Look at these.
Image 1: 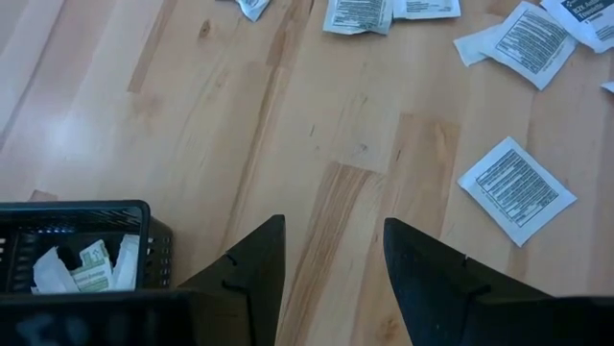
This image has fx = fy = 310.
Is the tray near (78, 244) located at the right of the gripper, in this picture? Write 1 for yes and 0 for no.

0

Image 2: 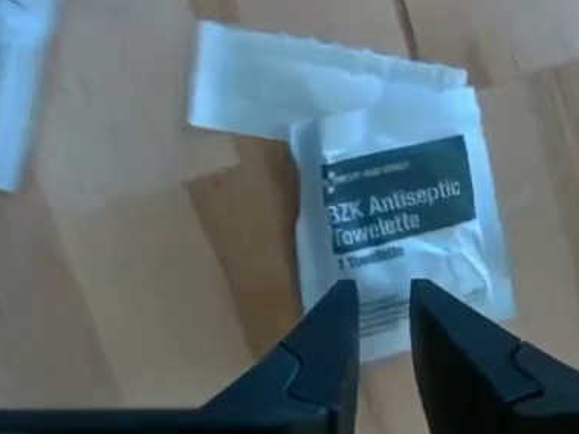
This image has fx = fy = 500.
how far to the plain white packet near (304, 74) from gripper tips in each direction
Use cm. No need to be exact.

left: 2 cm, up: 5 cm and forward: 2 cm

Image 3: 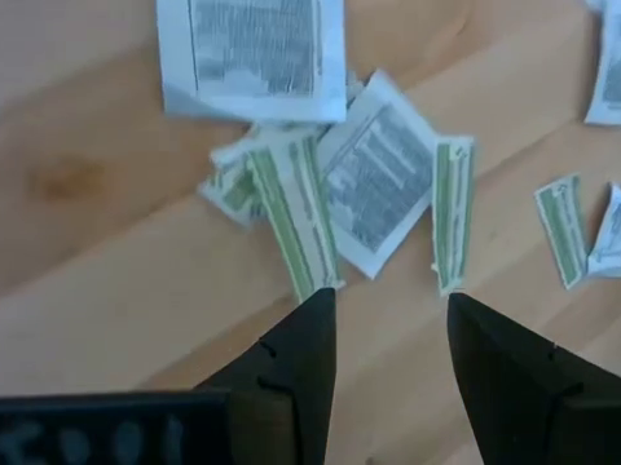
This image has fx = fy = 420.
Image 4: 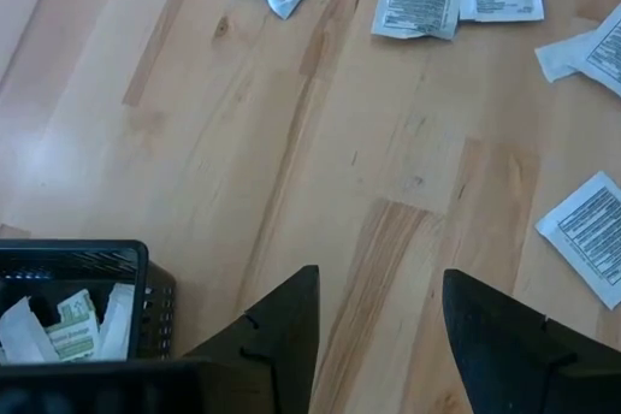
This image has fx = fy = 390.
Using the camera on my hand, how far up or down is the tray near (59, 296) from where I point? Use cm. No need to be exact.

down: 6 cm

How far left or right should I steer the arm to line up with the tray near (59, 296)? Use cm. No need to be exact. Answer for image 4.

left: 18 cm

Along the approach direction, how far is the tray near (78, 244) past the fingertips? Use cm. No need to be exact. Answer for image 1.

approx. 10 cm

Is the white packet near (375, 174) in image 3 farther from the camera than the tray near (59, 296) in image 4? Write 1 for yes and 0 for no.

0

